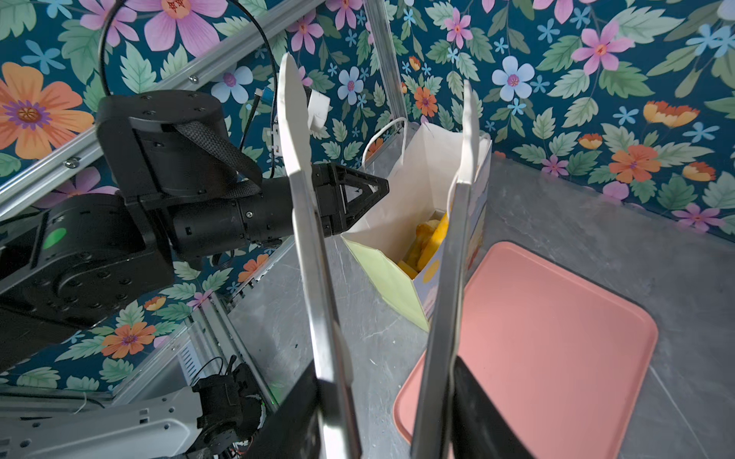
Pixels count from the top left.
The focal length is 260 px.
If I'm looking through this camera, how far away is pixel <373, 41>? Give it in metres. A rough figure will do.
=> approximately 0.69 metres
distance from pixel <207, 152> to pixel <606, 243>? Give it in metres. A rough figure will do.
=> approximately 0.63 metres
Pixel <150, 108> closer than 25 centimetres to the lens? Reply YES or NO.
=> YES
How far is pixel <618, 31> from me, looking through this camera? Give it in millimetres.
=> approximately 380 millimetres
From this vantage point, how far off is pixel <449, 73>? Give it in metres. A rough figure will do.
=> approximately 0.63 metres
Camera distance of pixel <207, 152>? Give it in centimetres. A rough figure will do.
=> approximately 18 centimetres
